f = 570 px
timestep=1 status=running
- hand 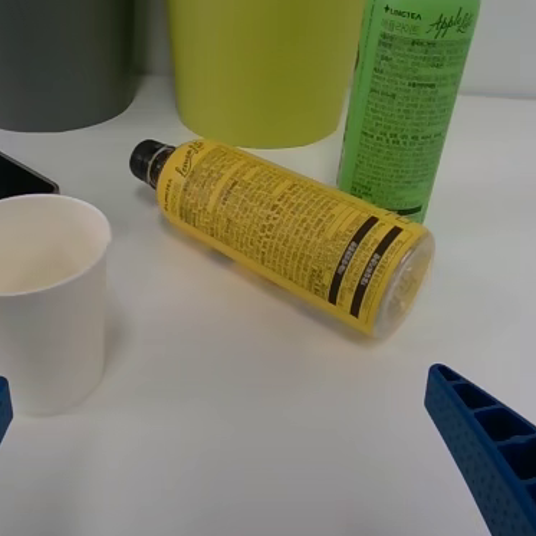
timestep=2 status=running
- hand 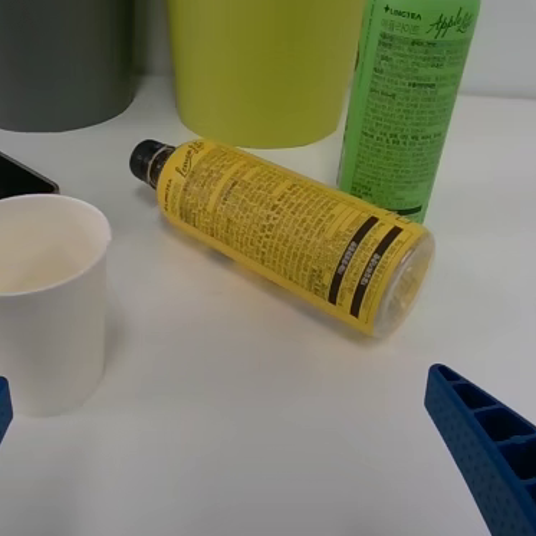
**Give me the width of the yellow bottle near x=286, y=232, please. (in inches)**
2.5 in

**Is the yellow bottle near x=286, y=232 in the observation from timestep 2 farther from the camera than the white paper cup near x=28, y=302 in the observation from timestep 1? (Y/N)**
Y

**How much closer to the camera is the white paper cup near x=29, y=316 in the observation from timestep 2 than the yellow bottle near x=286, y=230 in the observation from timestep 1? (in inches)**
3.2 in

